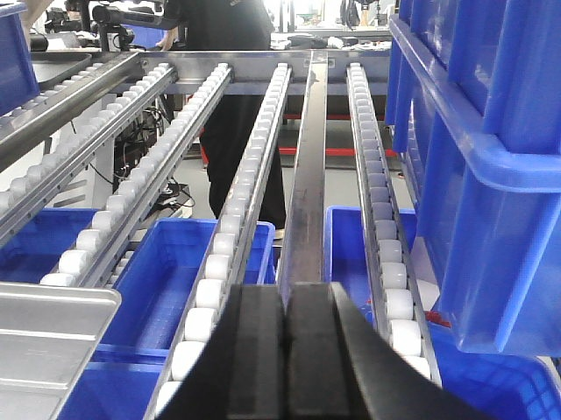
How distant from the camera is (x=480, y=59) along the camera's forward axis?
0.986 ft

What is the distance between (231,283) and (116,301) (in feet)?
0.35

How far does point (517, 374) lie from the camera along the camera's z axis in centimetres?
74.8

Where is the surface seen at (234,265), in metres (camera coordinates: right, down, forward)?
(-0.046, 0.071, 0.439)

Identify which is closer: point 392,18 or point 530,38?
point 530,38

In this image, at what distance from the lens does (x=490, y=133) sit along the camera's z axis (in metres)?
0.26

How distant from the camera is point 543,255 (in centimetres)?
26.1

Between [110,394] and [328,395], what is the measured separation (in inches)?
33.01

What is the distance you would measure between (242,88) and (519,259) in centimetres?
87.7

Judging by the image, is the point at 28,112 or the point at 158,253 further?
the point at 158,253

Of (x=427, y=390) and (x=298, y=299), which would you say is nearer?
(x=427, y=390)

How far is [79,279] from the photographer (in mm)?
429

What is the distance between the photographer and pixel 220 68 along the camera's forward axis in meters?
1.01

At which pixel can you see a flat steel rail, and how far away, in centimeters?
[306, 192], 51.5 centimeters

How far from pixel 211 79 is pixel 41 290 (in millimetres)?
668

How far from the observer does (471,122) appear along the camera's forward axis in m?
0.28

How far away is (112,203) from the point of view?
52.1cm

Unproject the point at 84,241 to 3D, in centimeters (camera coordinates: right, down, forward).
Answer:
(-20.7, 4.8, 46.2)
